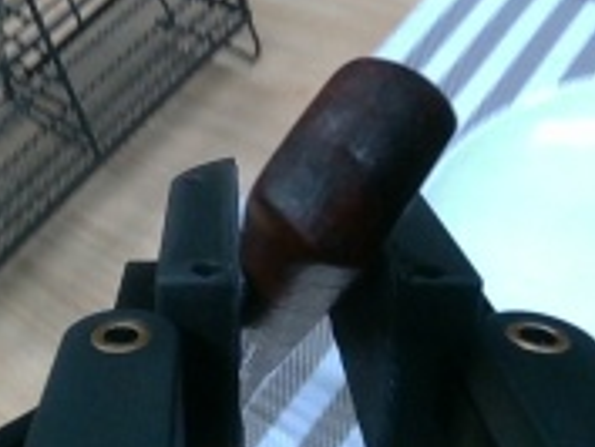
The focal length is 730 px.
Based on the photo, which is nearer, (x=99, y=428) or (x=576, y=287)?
(x=99, y=428)

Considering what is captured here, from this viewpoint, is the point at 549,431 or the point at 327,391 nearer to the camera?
the point at 549,431

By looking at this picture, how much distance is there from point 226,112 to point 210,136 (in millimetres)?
16

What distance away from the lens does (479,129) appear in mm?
297

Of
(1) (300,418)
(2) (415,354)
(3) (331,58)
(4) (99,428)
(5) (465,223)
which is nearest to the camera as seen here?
(4) (99,428)

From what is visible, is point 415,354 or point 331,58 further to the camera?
point 331,58

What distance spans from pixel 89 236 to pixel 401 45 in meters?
0.176

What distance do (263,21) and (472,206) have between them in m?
0.171

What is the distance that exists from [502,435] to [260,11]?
1.174 ft

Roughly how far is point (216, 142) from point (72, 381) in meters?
0.281

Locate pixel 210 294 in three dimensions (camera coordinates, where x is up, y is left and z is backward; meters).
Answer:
(-0.007, 0.009, -0.074)

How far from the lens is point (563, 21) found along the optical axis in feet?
1.169

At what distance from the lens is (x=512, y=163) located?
11.58 inches

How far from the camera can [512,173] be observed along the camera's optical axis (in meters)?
0.293

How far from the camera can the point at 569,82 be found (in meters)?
0.331

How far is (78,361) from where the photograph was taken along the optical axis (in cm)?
6.6

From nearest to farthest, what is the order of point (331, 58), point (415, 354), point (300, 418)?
point (415, 354), point (300, 418), point (331, 58)

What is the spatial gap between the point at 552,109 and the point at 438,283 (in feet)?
0.810

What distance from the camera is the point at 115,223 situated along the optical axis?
1.042 ft

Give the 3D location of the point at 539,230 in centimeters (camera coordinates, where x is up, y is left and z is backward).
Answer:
(-0.2, -8.8, -28.2)

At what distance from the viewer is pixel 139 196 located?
12.78 inches

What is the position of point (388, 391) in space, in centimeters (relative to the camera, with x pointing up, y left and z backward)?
(-1.8, -0.9, -8.1)

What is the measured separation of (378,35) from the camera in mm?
370
